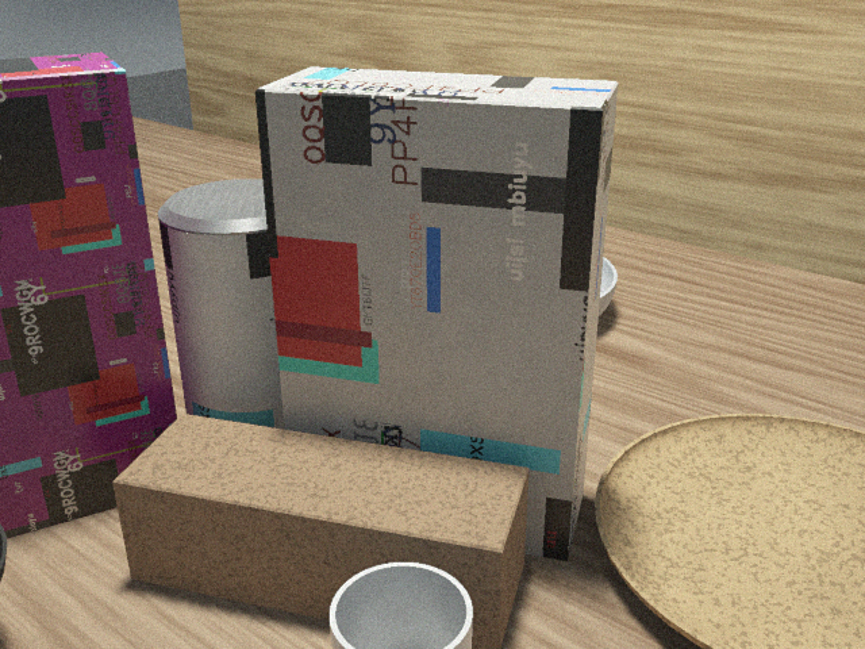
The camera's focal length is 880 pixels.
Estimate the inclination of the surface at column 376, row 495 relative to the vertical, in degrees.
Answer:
90°
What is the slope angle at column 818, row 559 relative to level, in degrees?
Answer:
0°
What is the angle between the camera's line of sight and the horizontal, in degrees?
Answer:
25°
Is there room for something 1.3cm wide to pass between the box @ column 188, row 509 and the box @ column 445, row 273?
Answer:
no
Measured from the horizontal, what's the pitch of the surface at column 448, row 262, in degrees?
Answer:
90°
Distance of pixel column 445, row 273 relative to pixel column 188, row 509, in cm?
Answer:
12.4cm
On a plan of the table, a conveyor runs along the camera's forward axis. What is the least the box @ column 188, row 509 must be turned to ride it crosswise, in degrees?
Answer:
16°
